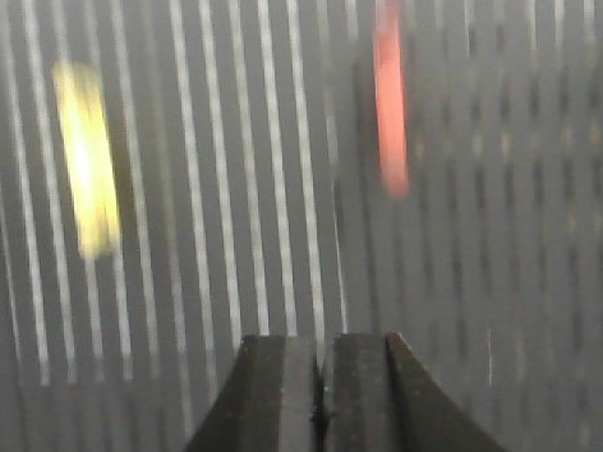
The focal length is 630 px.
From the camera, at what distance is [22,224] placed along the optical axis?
14.55 inches

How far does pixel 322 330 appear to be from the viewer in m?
0.365

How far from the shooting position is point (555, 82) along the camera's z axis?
1.129 ft

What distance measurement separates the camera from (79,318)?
1.224ft

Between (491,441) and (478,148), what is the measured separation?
11.40 inches

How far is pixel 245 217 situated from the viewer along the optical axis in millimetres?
362

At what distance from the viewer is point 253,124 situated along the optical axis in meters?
0.356

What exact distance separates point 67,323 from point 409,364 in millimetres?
315

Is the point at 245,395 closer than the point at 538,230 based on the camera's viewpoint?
Yes

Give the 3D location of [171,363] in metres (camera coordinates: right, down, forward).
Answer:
(-0.075, 0.080, 0.373)

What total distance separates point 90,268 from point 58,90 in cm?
10.3

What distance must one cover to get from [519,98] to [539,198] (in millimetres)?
57

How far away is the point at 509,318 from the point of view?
35.9 centimetres

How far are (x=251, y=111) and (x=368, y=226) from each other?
0.305 ft

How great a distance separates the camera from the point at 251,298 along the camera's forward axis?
0.366 meters

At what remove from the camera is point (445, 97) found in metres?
0.348

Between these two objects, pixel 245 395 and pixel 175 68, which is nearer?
pixel 245 395

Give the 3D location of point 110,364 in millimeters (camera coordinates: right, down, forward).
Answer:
(-111, 80, 375)

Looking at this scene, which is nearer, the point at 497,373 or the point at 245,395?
the point at 245,395

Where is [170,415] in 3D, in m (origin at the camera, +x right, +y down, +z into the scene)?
(-0.076, 0.111, 0.376)

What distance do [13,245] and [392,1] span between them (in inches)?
10.05
